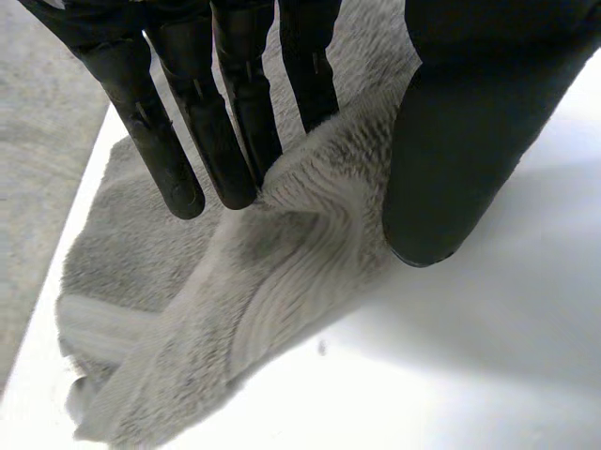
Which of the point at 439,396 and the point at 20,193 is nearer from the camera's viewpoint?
the point at 439,396

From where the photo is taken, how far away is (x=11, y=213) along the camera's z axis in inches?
22.02

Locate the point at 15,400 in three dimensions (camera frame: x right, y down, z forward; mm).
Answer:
(-355, 215, 455)

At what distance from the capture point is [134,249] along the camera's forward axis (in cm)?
27.1

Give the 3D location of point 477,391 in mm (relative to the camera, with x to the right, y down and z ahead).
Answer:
(56, 52, 116)

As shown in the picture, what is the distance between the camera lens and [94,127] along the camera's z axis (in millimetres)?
663

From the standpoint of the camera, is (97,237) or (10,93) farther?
(10,93)

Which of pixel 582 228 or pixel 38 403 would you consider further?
pixel 38 403

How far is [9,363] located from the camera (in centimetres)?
52.9

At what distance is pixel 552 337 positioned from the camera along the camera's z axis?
0.362ft

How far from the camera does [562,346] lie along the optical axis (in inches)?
4.26

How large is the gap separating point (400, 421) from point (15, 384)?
562 mm

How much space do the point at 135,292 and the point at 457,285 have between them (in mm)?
204

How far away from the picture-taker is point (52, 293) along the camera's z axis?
50.6 cm

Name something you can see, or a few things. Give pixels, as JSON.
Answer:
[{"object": "towel", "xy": [282, 272]}]

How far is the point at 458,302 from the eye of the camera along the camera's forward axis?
0.129 meters

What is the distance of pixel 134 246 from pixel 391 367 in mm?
214

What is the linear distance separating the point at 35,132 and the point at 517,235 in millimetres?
713
